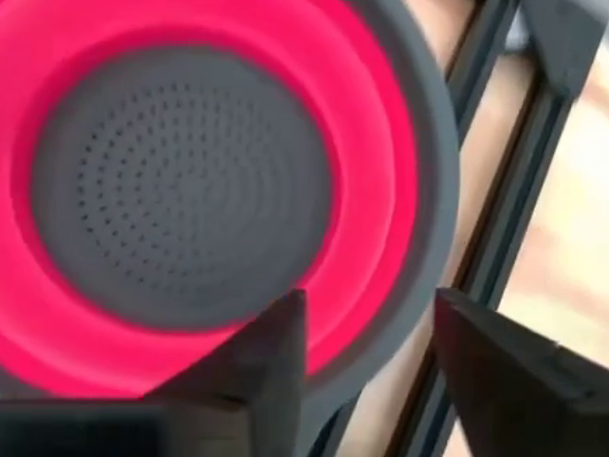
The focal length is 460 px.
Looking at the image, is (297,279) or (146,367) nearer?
(146,367)

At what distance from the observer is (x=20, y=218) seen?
0.208m

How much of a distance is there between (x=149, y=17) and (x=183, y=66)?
26mm

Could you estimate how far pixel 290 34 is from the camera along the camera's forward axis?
0.228 m

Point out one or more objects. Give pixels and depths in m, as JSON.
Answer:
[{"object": "red colander", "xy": [141, 184], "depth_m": 0.228}]

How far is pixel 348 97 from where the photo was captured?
9.13 inches

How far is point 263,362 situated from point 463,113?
0.221 meters

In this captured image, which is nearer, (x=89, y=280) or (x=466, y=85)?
(x=89, y=280)

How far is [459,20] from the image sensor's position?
26.6 cm

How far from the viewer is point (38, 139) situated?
21.5cm

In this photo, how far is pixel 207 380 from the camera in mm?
63

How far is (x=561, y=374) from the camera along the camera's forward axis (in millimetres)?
62

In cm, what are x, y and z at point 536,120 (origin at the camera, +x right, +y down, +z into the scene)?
(13.3, -6.2, 25.2)

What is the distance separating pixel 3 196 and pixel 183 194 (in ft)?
0.251

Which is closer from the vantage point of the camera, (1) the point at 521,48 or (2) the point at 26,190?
(2) the point at 26,190

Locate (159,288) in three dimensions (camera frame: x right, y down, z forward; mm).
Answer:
(-71, 30, 225)

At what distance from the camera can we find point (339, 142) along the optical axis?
23.5cm

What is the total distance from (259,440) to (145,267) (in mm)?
178
